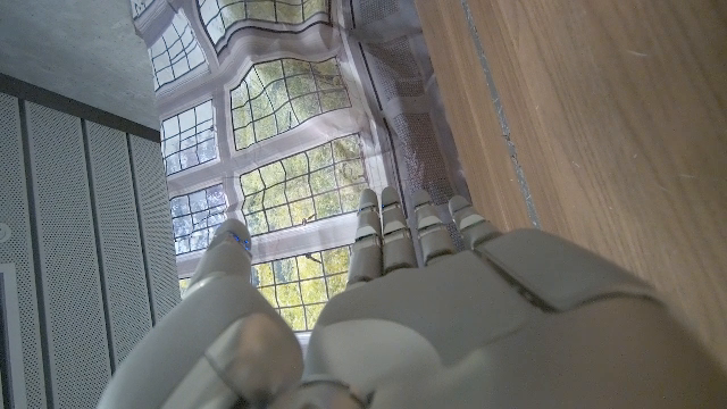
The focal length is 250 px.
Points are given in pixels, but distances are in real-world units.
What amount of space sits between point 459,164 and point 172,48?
0.93 m

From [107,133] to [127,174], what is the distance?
0.21 m

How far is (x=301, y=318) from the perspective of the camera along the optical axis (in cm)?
60.3

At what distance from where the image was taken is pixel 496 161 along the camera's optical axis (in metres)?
0.38

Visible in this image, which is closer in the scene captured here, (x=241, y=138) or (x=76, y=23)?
(x=241, y=138)

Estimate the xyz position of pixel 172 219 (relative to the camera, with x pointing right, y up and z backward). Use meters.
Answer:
(-0.554, -0.023, -0.754)

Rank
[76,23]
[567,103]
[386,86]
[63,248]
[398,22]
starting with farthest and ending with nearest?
1. [63,248]
2. [76,23]
3. [398,22]
4. [386,86]
5. [567,103]

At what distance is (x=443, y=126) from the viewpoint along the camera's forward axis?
608 millimetres

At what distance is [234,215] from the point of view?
682mm

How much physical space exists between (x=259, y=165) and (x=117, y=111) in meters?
1.32

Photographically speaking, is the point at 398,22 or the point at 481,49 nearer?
the point at 481,49

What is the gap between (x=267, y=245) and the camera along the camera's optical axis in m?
0.64

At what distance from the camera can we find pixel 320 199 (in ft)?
1.95

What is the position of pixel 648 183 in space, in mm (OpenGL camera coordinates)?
(180, 16, -157)

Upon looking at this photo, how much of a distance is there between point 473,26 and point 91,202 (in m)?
1.64

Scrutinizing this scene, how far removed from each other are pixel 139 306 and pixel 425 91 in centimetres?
157.5

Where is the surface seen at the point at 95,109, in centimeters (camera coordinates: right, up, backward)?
(-134.2, 47.9, -129.5)

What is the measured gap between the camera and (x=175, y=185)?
75.5 centimetres

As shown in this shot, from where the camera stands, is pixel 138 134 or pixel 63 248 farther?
pixel 138 134

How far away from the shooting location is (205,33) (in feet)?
2.33

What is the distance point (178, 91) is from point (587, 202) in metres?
0.99

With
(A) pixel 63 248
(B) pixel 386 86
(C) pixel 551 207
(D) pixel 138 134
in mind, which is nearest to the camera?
(C) pixel 551 207

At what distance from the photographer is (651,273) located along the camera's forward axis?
17.1cm
